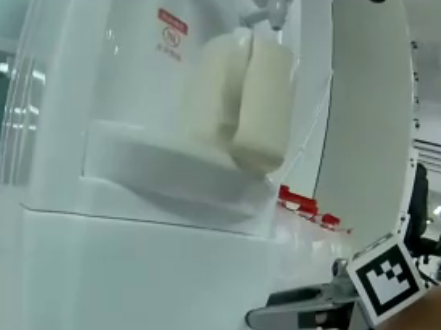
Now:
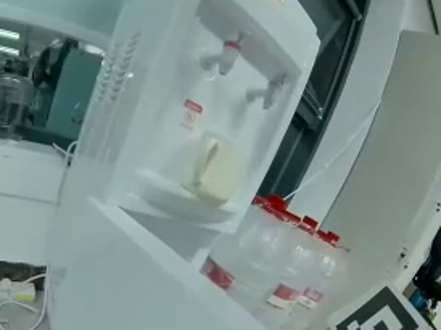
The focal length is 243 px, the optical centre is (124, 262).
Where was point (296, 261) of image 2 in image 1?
[314, 258]
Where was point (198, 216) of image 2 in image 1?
[227, 210]
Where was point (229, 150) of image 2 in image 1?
[271, 54]
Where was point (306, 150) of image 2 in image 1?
hidden
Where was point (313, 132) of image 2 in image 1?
hidden
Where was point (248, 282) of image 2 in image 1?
hidden
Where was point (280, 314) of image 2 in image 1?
hidden
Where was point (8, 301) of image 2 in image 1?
out of view
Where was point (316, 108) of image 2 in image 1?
hidden
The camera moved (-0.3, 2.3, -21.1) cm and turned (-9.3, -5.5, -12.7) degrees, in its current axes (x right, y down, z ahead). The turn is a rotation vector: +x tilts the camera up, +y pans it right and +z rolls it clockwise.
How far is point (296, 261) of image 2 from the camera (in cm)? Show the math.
Match in image 1: (314, 258)
Lens distortion: too large to triangulate
Depth by eye: about 78.7 cm
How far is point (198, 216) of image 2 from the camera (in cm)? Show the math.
Match in image 1: (227, 210)
Lens distortion: too large to triangulate
Depth by eye: about 39.8 cm
